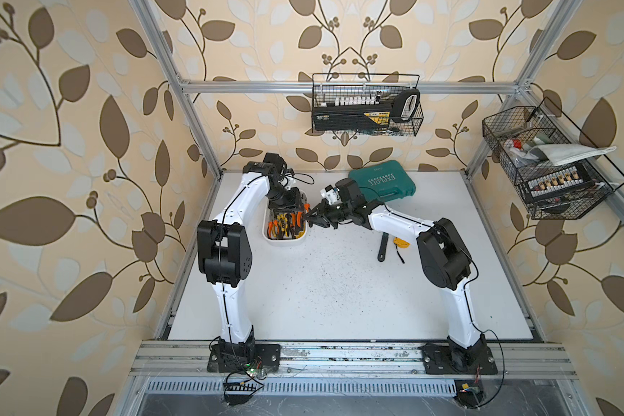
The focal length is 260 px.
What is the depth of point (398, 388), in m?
0.71
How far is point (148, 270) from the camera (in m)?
0.81
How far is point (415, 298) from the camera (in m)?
0.88
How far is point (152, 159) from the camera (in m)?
0.83
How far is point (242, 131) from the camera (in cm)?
109.8
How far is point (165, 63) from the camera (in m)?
0.86
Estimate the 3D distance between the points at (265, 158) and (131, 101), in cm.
40.0
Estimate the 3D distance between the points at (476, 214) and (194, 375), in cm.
112.7
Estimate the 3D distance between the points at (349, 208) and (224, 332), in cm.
44.7
